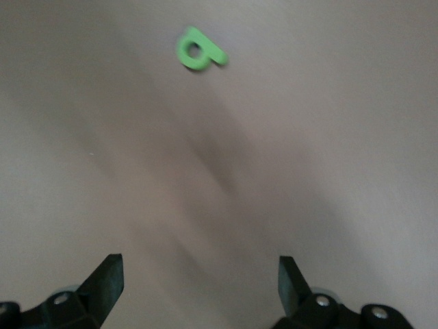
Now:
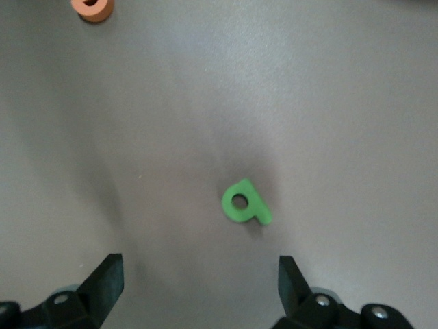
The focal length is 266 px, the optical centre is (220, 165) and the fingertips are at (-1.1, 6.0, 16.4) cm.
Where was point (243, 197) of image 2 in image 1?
[196, 44]
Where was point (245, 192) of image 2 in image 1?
[196, 40]
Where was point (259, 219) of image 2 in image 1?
[217, 61]
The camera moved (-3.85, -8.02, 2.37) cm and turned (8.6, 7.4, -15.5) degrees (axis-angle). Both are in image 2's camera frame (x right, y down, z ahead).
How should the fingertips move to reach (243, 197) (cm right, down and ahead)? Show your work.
In image 1: (196, 44)
Lens distortion: small
Without the rotation = (196, 44) rotated by (-8.6, -7.4, 15.5) degrees = (190, 82)
Shift in y = 82 - 197 = -115 px
Pixels from centre = 82 - 165 = -83 px
Depth = (focal length * move down - pixels from centre * move ahead) / shift = (266 * (-8.02) - (-83) * 2.37) / (-115) = (-2133.32 - (-196.71)) / (-115) = -1936.61 / (-115) = 16.8 cm
Right of the camera = (x - centre x) * depth / focal length = (243 - 220) * 16.8 / 266 = 1.5 cm
Down from the camera = (y - centre y) * depth / focal length = (197 - 165) * 16.8 / 266 = 2.0 cm
Offset = (right, down, depth) - fingertips = (1.5, 2.0, 16.8) - (-1.1, 6.0, 16.4) = (2.6, -4.0, 0.4) cm
Between the fingers? no
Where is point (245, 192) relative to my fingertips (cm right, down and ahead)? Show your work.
In image 1: (196, 40)
Lens distortion: small
Without the rotation = (196, 40) rotated by (-8.6, -7.4, 15.5) degrees = (191, 78)
Shift in y = 78 - 192 = -114 px
Pixels from centre = 78 - 165 = -87 px
Depth = (focal length * move down - pixels from centre * move ahead) / shift = (266 * (-8.02) - (-87) * 2.37) / (-114) = (-2133.32 - (-206.19)) / (-114) = -1927.13 / (-114) = 16.9 cm
Right of the camera = (x - centre x) * depth / focal length = (245 - 220) * 16.9 / 266 = 1.6 cm
Down from the camera = (y - centre y) * depth / focal length = (192 - 165) * 16.9 / 266 = 1.7 cm
Offset = (right, down, depth) - fingertips = (1.6, 1.7, 16.9) - (-1.1, 6.0, 16.4) = (2.7, -4.3, 0.5) cm
Between the fingers? no
